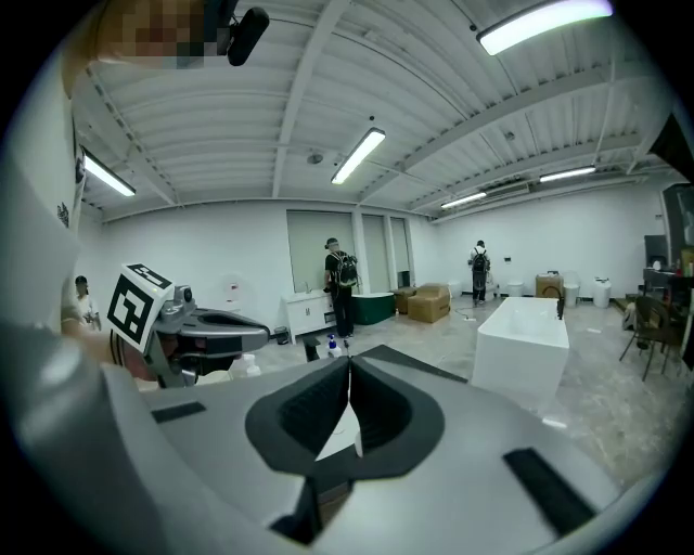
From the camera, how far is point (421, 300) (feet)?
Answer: 10.4 feet
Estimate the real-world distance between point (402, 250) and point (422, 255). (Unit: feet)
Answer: 2.4 feet
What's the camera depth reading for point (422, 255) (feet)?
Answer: 16.6 feet
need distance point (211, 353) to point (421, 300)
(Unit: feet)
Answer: 11.3 feet
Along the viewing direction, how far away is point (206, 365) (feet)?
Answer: 0.5 feet
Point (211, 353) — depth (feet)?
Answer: 0.5 feet
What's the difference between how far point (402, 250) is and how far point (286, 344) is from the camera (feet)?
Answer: 6.9 feet
